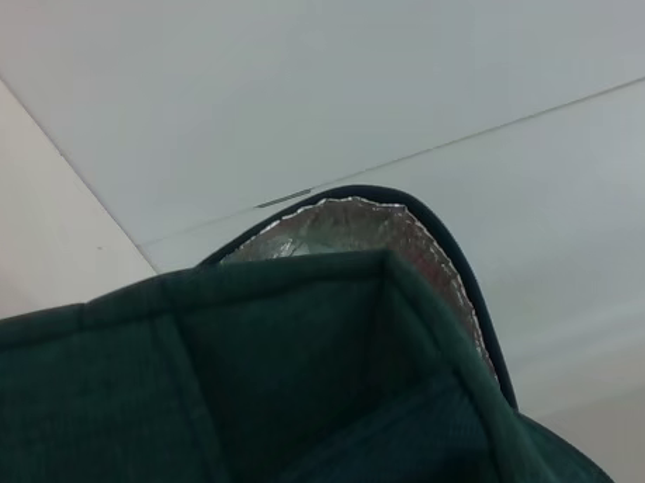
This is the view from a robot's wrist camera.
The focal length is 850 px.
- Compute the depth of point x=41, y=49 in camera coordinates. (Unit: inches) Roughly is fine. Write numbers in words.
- Nineteen inches.
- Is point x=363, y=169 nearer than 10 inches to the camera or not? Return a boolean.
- False
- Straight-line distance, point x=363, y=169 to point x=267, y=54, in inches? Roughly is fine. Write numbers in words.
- Six inches.
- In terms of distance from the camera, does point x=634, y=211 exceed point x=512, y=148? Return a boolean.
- True
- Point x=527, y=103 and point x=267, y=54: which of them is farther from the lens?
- Point x=527, y=103.
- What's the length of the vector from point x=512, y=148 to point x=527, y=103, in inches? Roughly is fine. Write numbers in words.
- Two inches.
